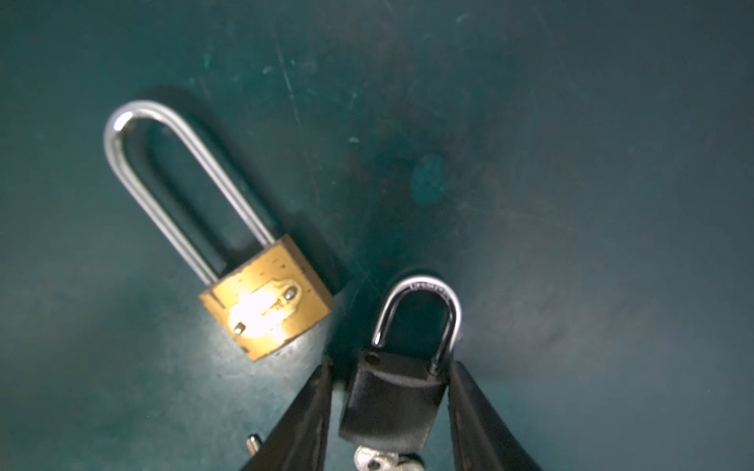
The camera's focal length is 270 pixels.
Prompt: Suppose a gust pushed the black padlock seen at column 387, row 401 leftward in the camera's view. Would that bring it nearer to the brass padlock seen at column 265, row 302 side to side?
Response: yes

Prompt: If a line-scan sensor read this frame column by column starting from the right edge, which would it capture first, the black padlock seen at column 387, row 401 or the brass padlock seen at column 265, row 302?
Response: the black padlock

Prompt: In pixel coordinates where y counts downward from the top row, which of the brass padlock seen at column 265, row 302 or the black padlock seen at column 387, row 401 has the larger y value?
Response: the black padlock

Prompt: Which side of the photo, top or bottom, should a crop start from so that the brass padlock seen at column 265, row 302 disappears before the black padlock seen at column 387, row 401?
Response: top

